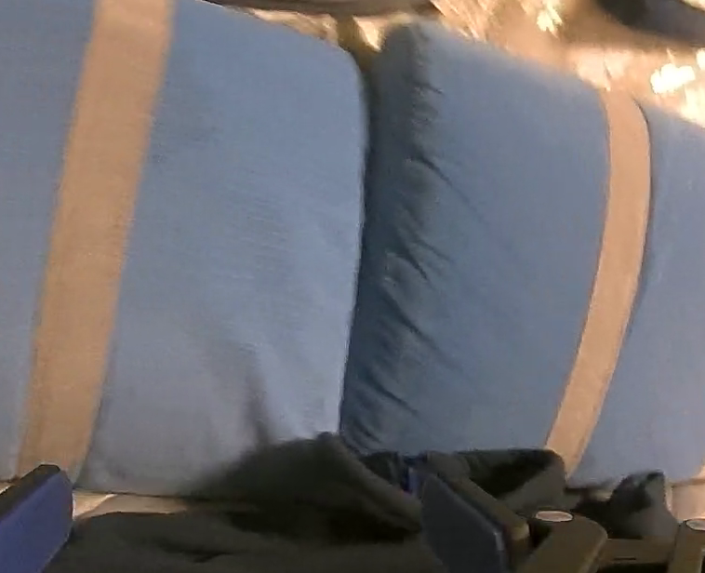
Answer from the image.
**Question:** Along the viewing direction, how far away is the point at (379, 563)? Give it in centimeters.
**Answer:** Roughly 43.2 centimeters from the viewpoint.

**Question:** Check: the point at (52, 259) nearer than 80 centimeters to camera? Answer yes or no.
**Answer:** Yes.

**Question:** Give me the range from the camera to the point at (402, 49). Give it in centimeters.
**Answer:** Approximately 48.4 centimeters.

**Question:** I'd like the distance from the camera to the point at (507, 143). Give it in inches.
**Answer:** About 19.2 inches from the camera.

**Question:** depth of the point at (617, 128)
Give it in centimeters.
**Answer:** 53.0 centimeters.

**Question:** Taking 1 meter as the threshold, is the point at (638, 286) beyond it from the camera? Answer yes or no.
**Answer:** No.

